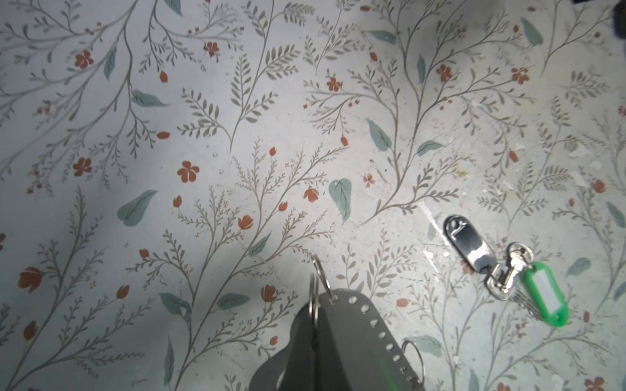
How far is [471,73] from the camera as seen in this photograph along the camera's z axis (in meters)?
0.210

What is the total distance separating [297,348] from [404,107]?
19.7cm

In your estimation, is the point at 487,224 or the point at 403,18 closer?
the point at 487,224

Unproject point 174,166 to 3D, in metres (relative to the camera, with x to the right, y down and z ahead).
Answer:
(-0.112, -0.022, 0.178)

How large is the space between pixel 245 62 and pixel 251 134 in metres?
0.065

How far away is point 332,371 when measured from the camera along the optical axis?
6.2cm

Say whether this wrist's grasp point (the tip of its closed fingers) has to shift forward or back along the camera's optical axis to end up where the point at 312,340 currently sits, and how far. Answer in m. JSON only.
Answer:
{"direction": "back", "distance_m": 0.020}

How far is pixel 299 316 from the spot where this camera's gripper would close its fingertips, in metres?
0.076

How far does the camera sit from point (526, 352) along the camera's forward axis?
0.169 metres

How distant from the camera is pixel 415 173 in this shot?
0.621ft

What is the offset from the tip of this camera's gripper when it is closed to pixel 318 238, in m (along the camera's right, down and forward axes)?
(0.005, -0.019, 0.081)

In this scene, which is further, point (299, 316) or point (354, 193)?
point (354, 193)

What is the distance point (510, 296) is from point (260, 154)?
0.751 ft

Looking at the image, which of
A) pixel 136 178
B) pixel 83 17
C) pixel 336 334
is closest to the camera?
pixel 336 334

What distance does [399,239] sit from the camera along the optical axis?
0.178 meters

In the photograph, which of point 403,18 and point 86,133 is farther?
point 403,18

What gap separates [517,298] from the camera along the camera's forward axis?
175 mm

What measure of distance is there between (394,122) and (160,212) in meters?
0.207

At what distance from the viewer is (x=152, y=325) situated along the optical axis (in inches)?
6.20

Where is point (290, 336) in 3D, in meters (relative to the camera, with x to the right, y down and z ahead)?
(-0.017, 0.096, 0.161)

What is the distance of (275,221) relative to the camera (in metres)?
0.175

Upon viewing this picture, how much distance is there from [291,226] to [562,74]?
0.977 ft

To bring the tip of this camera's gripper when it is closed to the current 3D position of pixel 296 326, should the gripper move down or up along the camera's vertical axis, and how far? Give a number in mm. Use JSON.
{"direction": "down", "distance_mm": 40}

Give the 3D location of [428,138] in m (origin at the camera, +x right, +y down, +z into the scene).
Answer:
(0.102, -0.048, 0.196)

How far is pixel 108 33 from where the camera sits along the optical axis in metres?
0.195

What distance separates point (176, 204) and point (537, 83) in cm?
34.5

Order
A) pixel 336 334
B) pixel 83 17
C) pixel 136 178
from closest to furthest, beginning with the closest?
pixel 336 334
pixel 136 178
pixel 83 17
